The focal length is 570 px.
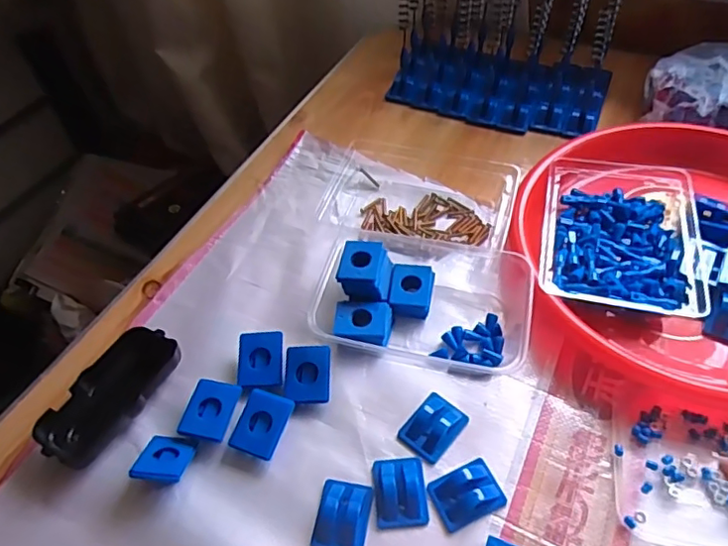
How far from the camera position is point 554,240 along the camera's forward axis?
481 mm

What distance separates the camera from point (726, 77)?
0.572m

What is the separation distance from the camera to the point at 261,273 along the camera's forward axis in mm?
521

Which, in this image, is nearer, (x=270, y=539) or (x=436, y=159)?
(x=270, y=539)

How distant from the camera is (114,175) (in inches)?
46.16

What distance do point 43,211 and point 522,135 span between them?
0.982 meters

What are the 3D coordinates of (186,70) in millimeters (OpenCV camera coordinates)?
(-289, -330, 922)

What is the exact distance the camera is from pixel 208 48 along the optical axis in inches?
36.51

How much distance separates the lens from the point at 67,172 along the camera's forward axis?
1.189 metres

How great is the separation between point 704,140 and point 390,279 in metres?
0.344

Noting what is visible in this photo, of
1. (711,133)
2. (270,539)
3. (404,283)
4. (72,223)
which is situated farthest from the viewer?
(72,223)

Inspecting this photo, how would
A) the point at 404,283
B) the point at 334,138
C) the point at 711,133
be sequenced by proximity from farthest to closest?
the point at 334,138 → the point at 711,133 → the point at 404,283

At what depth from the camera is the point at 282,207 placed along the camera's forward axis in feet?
1.884

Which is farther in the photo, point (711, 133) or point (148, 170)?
point (148, 170)

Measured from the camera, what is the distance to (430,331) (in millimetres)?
466

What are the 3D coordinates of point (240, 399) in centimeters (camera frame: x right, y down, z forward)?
(-9.1, 9.4, 42.1)

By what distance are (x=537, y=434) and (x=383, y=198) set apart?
273mm

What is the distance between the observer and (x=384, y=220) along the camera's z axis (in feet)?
1.798

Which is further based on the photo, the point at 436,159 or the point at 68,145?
the point at 68,145

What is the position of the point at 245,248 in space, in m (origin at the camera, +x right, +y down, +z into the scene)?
(-0.113, -0.024, 0.540)

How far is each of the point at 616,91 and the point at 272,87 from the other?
22.00 inches

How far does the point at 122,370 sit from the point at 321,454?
174 mm

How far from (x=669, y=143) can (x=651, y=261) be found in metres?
0.159
